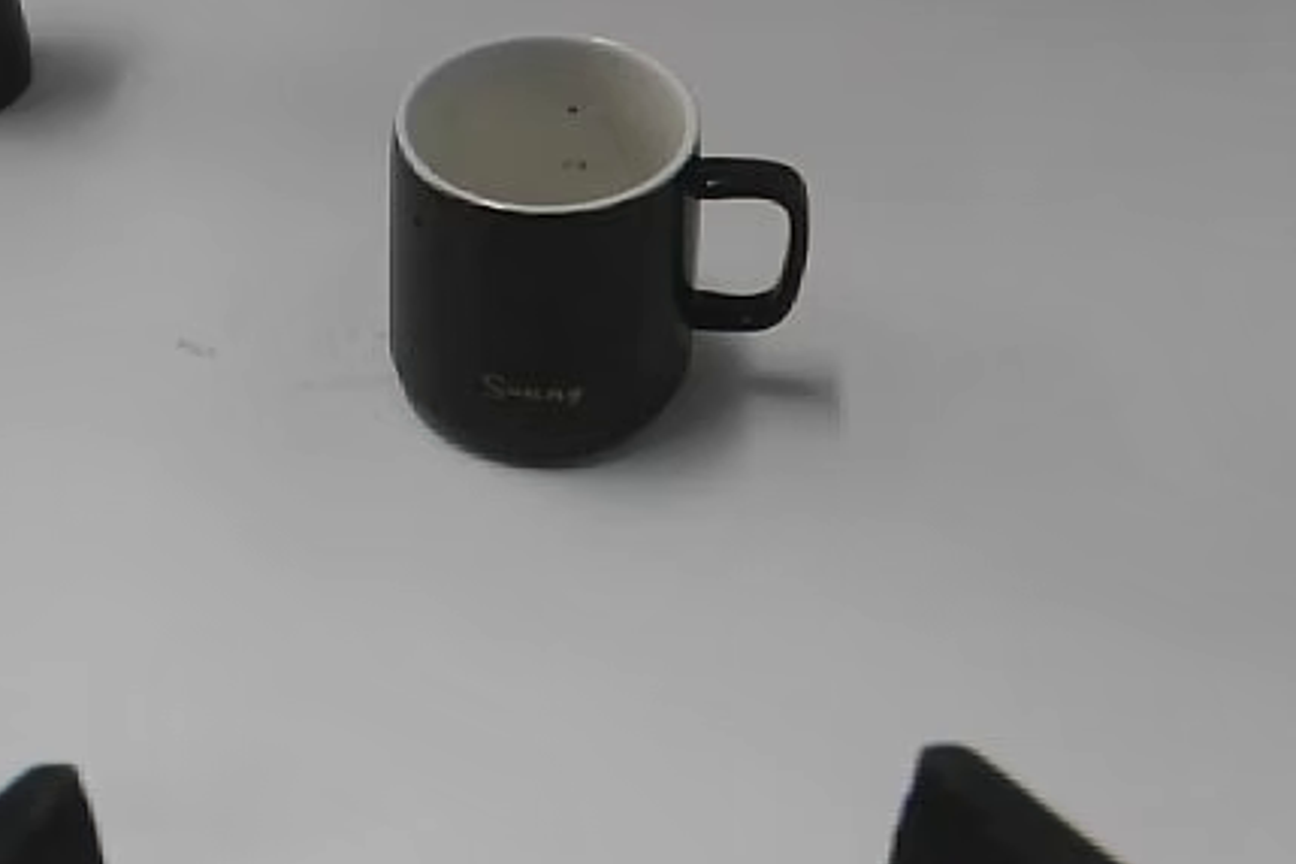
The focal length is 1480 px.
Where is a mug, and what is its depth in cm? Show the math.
Pixel: (557, 176)
Endpoints: (599, 40), (599, 451)
Size in the image = 451 - 40 = 411 px
Real size ~ 11.3 cm
Depth = focal length * real size / size in the image = 1480 * 11.3 / 411 = 40.7 cm
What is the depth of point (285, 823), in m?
0.354
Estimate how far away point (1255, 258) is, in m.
0.487
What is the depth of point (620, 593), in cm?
39.9
